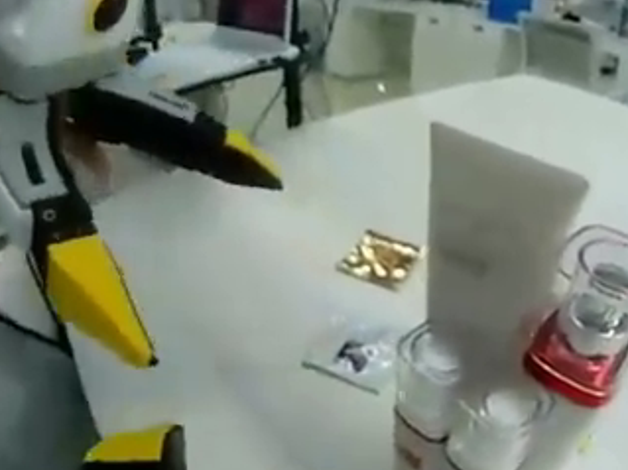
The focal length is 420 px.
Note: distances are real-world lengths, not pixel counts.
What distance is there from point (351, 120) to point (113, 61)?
1.805 ft

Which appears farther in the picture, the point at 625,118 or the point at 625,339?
the point at 625,118

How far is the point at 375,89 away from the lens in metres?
3.365

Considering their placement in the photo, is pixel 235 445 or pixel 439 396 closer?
pixel 439 396

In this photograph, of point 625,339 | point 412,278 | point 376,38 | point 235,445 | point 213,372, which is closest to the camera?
point 625,339

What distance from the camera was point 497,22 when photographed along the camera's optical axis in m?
2.317

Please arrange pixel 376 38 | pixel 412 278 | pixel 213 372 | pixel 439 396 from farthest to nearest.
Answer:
pixel 376 38 → pixel 412 278 → pixel 213 372 → pixel 439 396

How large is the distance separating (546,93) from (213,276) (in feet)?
2.820

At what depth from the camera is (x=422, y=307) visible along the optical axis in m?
0.324

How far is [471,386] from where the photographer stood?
127 mm

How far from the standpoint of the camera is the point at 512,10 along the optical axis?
7.451ft

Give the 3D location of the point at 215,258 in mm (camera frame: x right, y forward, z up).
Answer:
(-100, 412, -23)

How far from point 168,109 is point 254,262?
0.202 m

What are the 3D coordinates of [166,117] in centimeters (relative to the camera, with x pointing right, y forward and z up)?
(-8.7, 22.3, 6.6)

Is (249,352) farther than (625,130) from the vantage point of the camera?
No

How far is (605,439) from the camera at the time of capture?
0.646 ft

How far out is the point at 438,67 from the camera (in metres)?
2.725

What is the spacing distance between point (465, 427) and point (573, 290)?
0.061 m

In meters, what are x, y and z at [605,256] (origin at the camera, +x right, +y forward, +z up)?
(0.092, 0.109, -0.007)

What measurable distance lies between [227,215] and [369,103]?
111.41 inches

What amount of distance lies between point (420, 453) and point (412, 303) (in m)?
0.179

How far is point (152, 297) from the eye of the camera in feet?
1.224

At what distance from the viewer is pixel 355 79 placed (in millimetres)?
3593
